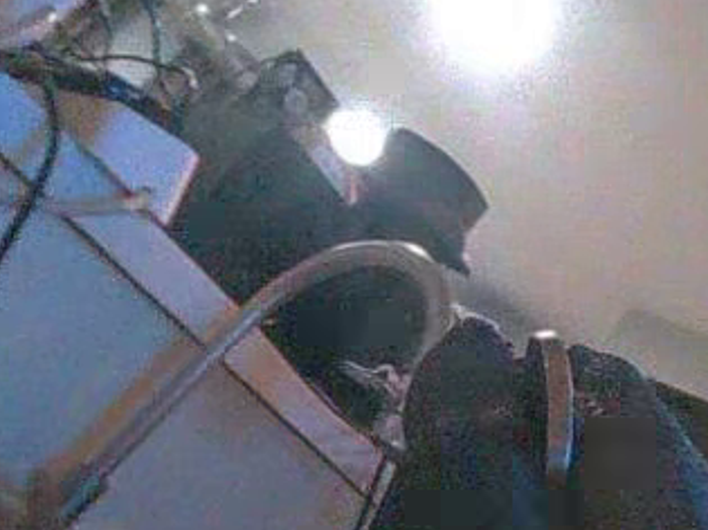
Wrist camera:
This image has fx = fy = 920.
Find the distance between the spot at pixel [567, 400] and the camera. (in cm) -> 7.7
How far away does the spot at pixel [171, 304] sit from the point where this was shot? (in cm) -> 60.4
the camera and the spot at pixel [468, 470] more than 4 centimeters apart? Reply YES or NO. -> YES
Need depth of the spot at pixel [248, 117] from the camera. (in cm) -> 78.4
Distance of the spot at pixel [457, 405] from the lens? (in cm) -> 7.9
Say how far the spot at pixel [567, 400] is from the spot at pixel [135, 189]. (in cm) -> 50.3
